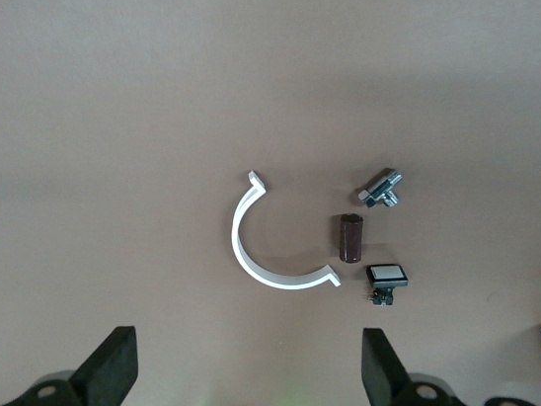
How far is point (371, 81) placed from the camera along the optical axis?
456 mm

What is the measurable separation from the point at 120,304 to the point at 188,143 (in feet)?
0.866

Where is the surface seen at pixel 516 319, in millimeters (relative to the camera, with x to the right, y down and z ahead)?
(388, 184, 594)

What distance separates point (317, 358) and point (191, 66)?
467 millimetres

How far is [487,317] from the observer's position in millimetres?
591

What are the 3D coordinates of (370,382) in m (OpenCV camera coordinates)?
(0.035, 0.063, 0.134)

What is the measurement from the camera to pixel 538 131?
1.591ft

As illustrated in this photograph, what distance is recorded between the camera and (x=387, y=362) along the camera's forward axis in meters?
0.123

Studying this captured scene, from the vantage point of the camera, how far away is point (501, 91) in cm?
46.5

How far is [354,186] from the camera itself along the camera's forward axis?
50.3 centimetres

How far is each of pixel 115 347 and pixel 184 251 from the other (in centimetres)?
40.4

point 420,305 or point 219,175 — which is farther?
point 420,305

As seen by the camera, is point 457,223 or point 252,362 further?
point 252,362

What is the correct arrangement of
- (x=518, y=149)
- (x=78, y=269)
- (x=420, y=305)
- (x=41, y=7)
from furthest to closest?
(x=420, y=305), (x=78, y=269), (x=518, y=149), (x=41, y=7)

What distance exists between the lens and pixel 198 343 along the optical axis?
1.930 feet

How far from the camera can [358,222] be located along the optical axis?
19.59 inches

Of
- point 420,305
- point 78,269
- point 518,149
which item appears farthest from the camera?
point 420,305

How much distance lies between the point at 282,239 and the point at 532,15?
401 millimetres

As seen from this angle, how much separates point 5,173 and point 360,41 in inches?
18.30

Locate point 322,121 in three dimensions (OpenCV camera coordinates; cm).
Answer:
(6.4, -10.0, 47.1)

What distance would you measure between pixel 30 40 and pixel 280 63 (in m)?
0.282

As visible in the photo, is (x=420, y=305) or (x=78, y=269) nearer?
(x=78, y=269)

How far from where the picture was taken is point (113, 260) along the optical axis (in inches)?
20.91
